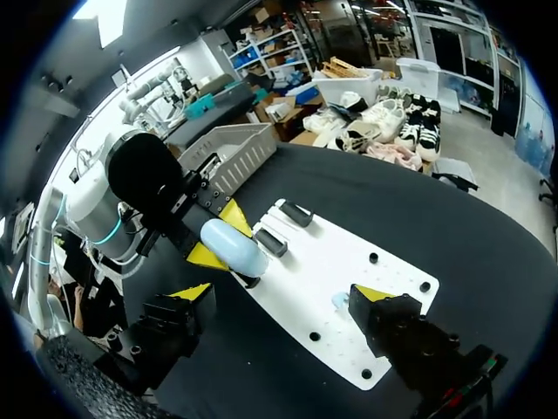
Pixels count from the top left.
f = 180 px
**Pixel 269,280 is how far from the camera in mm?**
255mm

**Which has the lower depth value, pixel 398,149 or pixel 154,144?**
Pixel 154,144

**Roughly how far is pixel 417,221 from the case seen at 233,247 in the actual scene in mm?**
254mm

